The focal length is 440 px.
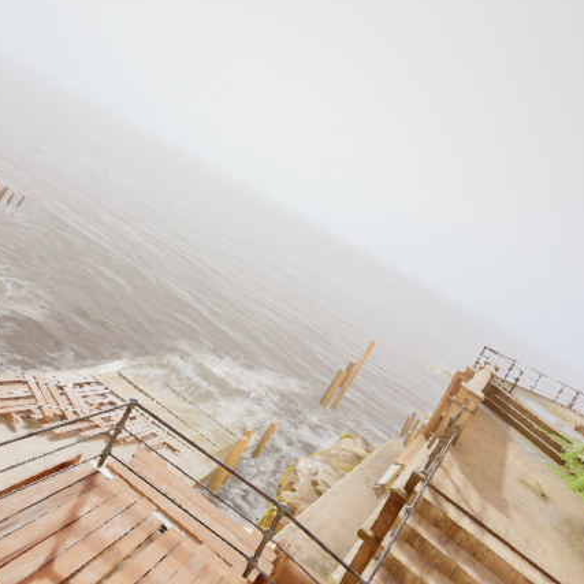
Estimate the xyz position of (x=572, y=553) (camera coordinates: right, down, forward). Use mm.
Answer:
(4669, 4310, 7131)

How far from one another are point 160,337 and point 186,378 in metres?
6.05

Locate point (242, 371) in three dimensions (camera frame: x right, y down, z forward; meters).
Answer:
(-2.89, 4.87, 28.56)

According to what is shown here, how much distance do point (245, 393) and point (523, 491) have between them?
18.2m

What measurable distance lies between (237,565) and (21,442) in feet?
33.6

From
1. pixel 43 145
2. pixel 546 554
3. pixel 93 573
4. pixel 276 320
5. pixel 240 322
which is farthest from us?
pixel 43 145

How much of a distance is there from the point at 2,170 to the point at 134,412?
41.2 m

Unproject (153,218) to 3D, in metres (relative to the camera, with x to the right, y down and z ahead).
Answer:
(-19.25, -10.76, 64.43)

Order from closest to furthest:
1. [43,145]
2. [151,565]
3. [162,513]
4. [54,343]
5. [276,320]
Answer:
[151,565] < [162,513] < [54,343] < [276,320] < [43,145]

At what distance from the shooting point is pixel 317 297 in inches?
2814

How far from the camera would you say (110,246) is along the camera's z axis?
135 feet

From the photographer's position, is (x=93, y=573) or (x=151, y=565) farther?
(x=151, y=565)

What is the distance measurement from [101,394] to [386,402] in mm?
26196

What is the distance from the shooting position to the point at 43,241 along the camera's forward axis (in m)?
34.3

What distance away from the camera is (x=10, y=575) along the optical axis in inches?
170

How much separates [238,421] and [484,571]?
662 inches

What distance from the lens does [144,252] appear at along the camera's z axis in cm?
4511

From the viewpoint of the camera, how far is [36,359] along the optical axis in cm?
2025

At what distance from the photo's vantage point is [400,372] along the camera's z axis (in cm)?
5131

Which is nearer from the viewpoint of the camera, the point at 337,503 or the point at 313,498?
the point at 337,503

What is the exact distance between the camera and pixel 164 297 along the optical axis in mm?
35836

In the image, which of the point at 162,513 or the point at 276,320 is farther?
the point at 276,320

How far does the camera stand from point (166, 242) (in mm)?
53788
